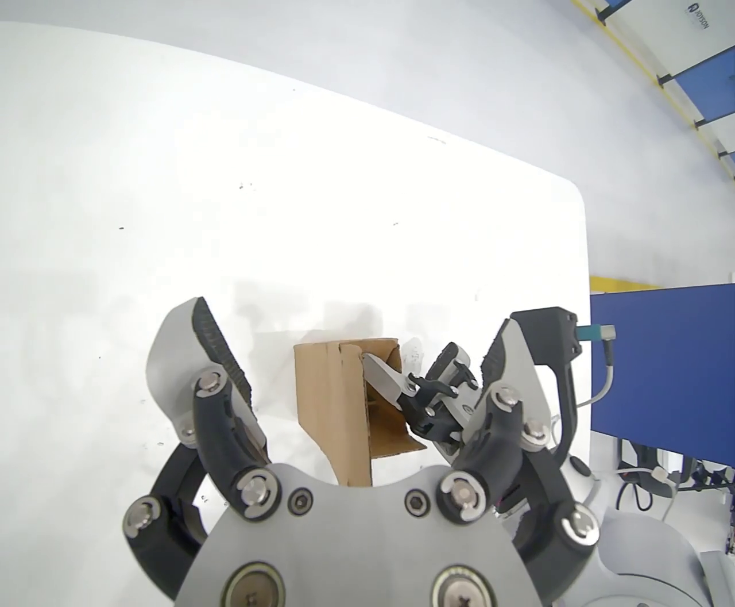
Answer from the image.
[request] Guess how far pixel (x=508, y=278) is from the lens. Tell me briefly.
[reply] Looks like 42.0 cm.
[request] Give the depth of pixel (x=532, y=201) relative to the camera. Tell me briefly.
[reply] I'd say 44.8 cm.
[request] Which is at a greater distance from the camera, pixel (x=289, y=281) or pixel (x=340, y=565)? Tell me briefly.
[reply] Pixel (x=289, y=281) is more distant.
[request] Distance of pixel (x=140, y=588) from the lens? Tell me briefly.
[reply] Looks like 21.7 cm.
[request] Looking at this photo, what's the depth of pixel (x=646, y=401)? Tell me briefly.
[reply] 101.1 cm or so.
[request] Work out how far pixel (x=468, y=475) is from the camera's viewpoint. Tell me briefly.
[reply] I'd say 6.2 cm.
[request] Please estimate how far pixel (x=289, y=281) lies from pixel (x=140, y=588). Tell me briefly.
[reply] That's roughly 31.5 cm.
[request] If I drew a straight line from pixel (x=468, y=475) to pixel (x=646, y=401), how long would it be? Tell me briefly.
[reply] The distance is about 151.1 cm.
